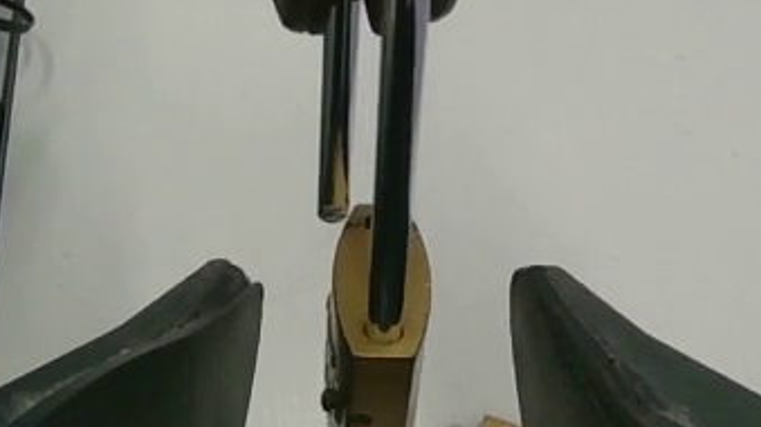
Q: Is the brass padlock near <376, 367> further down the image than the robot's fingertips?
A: yes
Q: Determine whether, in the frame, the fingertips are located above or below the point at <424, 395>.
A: above
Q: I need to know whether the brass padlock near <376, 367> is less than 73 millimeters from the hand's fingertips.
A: yes
